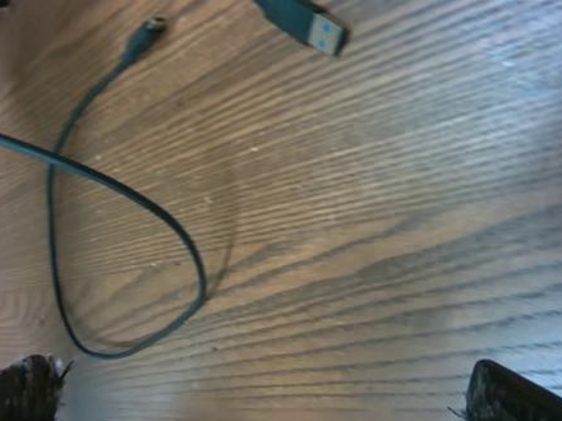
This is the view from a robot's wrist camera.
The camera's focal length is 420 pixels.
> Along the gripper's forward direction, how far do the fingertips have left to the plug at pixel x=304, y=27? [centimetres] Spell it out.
twelve centimetres
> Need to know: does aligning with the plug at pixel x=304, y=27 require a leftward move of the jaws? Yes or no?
no
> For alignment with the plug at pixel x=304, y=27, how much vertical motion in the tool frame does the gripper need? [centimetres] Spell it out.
eight centimetres up
